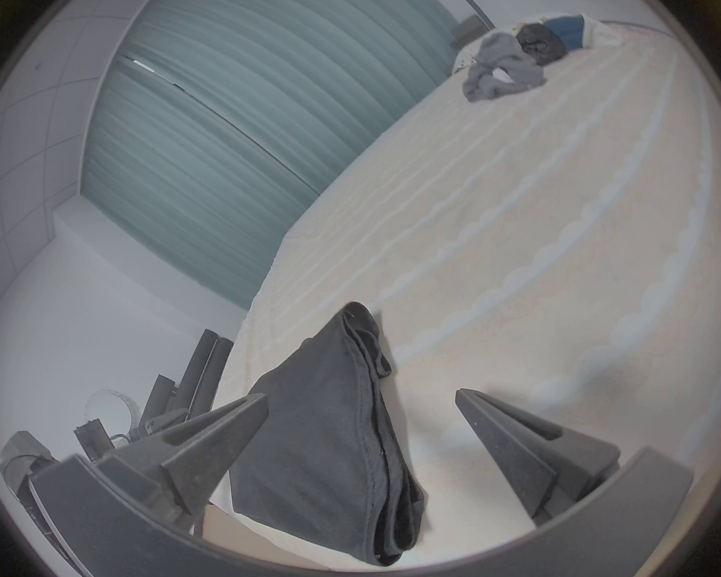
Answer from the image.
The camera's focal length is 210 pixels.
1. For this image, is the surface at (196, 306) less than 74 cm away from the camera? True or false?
false
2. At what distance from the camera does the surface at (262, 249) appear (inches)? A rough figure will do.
71
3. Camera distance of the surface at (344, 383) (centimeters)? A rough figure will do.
17
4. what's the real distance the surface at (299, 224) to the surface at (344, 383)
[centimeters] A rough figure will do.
112
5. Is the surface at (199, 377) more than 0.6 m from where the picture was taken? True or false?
true
